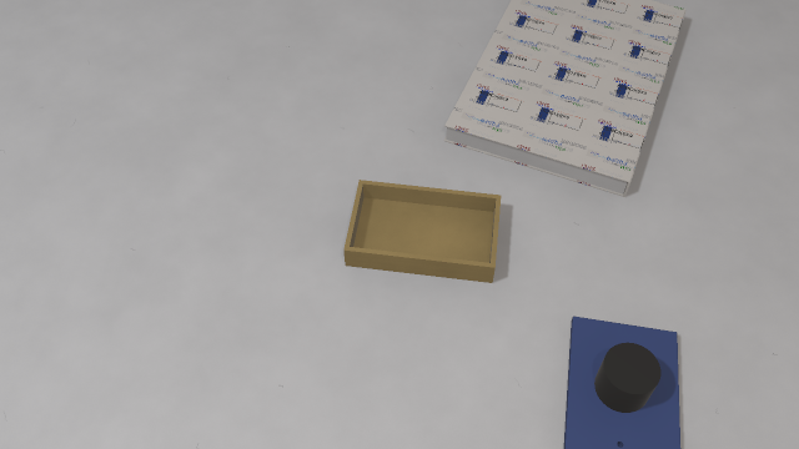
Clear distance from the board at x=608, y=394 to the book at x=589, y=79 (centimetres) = 13
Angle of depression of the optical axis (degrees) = 54
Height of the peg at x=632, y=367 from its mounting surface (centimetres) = 3
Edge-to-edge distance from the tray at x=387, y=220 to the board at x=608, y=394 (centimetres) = 7
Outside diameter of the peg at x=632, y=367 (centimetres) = 4
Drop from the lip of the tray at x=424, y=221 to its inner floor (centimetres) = 2
